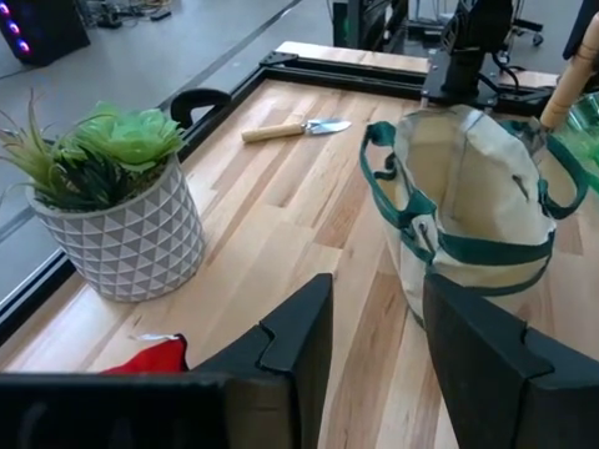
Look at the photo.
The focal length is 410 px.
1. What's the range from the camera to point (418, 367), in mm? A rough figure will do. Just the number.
359
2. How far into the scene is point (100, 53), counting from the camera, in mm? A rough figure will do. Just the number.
3317
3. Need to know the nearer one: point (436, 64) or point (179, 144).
point (179, 144)
